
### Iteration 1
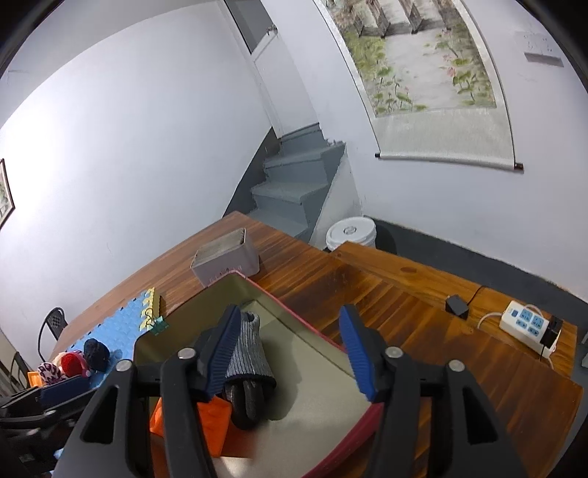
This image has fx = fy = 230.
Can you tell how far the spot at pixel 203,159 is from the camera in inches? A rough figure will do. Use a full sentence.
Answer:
The z-distance from the camera to the spot at pixel 203,159 is 69 in.
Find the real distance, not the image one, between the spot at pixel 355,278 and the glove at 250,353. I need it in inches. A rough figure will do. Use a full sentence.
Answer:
The real-world distance between the spot at pixel 355,278 and the glove at 250,353 is approximately 6 in.
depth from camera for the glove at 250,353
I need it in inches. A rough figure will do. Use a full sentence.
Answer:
The z-distance from the camera to the glove at 250,353 is 7 in.
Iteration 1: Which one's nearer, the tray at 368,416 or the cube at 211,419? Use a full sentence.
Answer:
Of the cube at 211,419 and the tray at 368,416, the one nearer the lens is the tray.
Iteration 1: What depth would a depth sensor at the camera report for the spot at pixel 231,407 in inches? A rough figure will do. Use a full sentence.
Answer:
Looking through the camera, the spot at pixel 231,407 is about 6 in away.

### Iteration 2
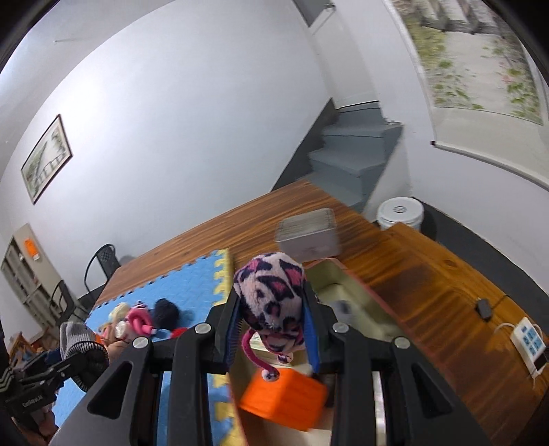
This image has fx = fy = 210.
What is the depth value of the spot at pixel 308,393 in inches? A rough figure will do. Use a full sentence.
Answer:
The spot at pixel 308,393 lies at roughly 6 in from the camera.
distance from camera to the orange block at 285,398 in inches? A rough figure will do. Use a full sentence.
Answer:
The camera sees the orange block at 285,398 at a depth of 5 in.
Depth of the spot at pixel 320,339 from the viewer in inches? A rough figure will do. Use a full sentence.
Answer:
The spot at pixel 320,339 has a depth from the camera of 3 in.

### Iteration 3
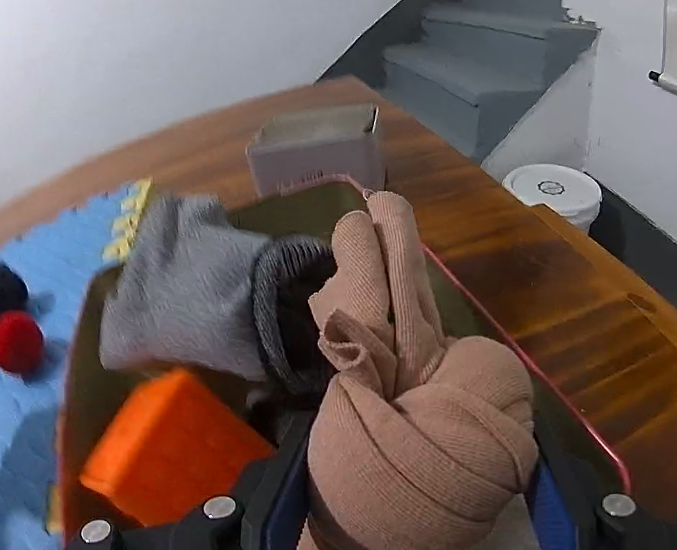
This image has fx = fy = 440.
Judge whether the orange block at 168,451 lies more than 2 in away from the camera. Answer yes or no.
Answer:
yes
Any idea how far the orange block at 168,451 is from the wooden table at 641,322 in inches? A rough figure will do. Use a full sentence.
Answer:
The distance from the orange block at 168,451 to the wooden table at 641,322 is 10 in.

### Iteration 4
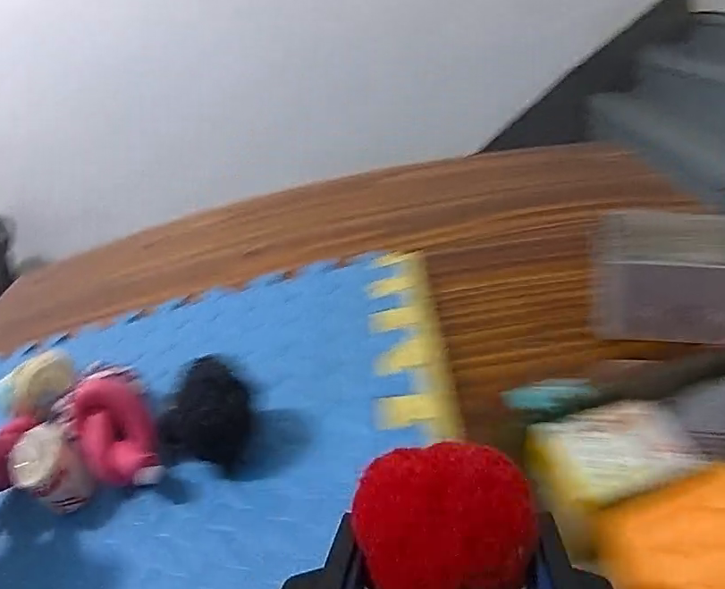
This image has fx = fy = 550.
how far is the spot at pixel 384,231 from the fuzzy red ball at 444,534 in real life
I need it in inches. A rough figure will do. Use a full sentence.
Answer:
In the real scene, the fuzzy red ball at 444,534 and the spot at pixel 384,231 are separated by 19 in, point to point.
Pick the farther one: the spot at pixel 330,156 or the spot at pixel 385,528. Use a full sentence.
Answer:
Between the spot at pixel 330,156 and the spot at pixel 385,528, the greater distance from the camera belongs to the spot at pixel 330,156.
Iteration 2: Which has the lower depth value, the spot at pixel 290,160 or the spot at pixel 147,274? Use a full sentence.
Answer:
The spot at pixel 290,160 and the spot at pixel 147,274 differ in depth, and the closer of them is the spot at pixel 147,274.

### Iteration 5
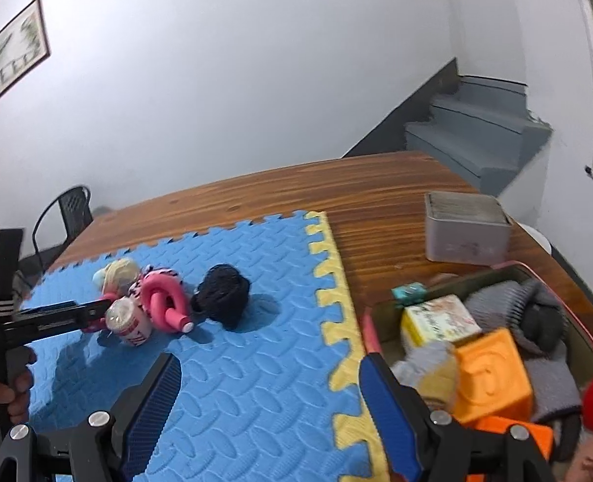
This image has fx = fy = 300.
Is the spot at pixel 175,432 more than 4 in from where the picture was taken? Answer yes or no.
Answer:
yes
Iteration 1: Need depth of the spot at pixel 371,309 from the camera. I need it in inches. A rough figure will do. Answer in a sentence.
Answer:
The camera's distance to the spot at pixel 371,309 comes out to 9 in.
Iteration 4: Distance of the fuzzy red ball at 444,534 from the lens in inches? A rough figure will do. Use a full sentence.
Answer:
From where the picture was taken, the fuzzy red ball at 444,534 is about 4 in away.
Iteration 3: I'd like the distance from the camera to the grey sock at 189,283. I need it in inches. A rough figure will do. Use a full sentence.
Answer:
The grey sock at 189,283 appears at a camera distance of 6 in.
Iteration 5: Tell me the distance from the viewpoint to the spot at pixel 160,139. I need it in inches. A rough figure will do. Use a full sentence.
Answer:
Looking through the camera, the spot at pixel 160,139 is about 71 in away.
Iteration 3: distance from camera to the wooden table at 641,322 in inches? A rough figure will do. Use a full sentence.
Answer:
The z-distance from the camera to the wooden table at 641,322 is 8 in.
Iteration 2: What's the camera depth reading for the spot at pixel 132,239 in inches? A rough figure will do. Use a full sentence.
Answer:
The range from the camera to the spot at pixel 132,239 is 78 in.
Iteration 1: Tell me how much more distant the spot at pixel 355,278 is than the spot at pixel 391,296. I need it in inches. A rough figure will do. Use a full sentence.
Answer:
From the camera, the spot at pixel 355,278 is more distant than the spot at pixel 391,296 by 2 in.
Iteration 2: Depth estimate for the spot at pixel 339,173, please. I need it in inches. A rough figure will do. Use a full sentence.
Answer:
The spot at pixel 339,173 lies at roughly 57 in from the camera.
